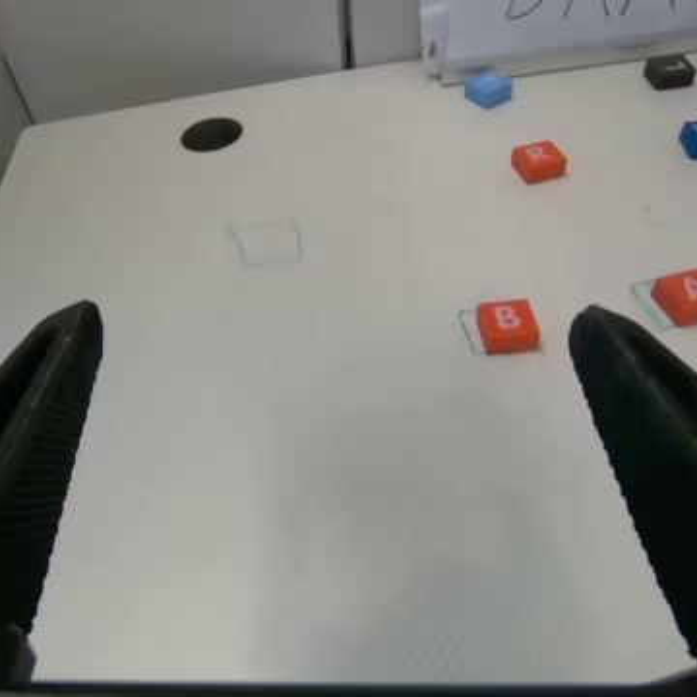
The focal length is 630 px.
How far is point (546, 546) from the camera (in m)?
0.29
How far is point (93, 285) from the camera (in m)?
0.46
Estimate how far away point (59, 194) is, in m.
0.56
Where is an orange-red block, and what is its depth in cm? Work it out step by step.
Location: (502, 318)
Endpoints: (479, 329), (537, 324)
Size in pixels = √((537 - 479)² + (329 - 324)²) = 58 px
True size ≈ 3.4 cm
Depth = focal length × true size / size in pixels = 630 × 3.4 / 58 = 36.9 cm
